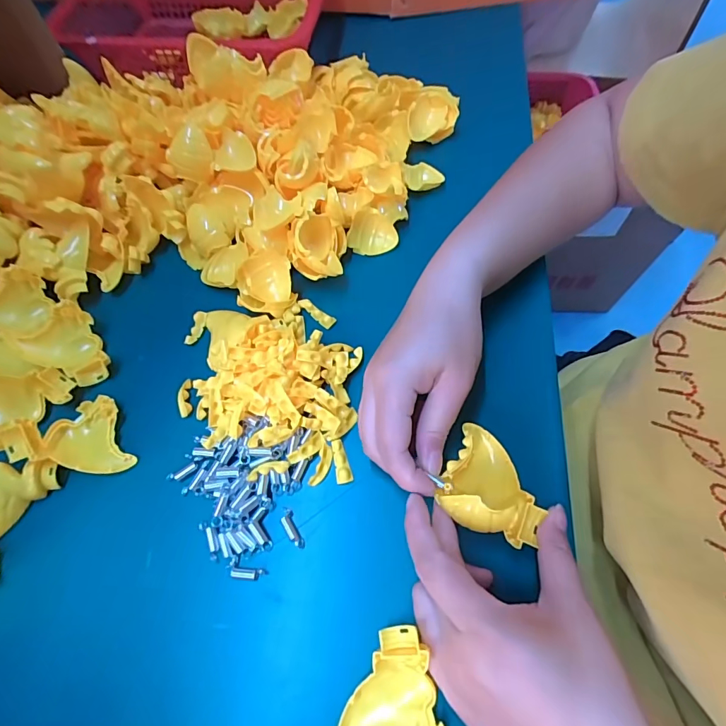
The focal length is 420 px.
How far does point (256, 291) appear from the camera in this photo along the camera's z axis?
0.345 metres

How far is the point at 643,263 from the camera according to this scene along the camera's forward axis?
3.409 ft

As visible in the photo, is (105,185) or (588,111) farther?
(105,185)

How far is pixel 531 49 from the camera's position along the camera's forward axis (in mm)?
1020

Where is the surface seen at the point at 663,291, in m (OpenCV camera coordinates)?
(0.731, -0.174, 1.023)

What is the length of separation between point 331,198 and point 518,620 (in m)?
0.324

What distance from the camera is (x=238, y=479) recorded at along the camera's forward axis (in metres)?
0.287

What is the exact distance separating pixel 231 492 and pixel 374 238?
0.241 m

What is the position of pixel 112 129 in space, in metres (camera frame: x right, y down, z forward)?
(-0.212, -0.198, 0.356)

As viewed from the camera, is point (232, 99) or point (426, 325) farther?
point (232, 99)

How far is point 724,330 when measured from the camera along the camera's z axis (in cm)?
19.5

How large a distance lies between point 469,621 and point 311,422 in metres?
0.155

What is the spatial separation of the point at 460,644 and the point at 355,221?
1.024 feet

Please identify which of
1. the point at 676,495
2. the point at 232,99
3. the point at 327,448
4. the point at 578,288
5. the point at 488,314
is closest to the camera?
the point at 676,495

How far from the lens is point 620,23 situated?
1124mm

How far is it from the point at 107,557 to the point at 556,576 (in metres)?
0.314

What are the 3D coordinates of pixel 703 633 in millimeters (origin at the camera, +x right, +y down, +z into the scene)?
(145, 115, 179)

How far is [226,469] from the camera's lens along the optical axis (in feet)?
0.955

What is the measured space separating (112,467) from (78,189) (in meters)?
0.227

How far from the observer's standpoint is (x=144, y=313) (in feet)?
1.179

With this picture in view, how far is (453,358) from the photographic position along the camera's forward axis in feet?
0.825

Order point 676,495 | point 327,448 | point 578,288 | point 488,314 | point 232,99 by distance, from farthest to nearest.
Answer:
point 578,288
point 232,99
point 488,314
point 327,448
point 676,495

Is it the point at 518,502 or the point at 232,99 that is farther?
the point at 232,99
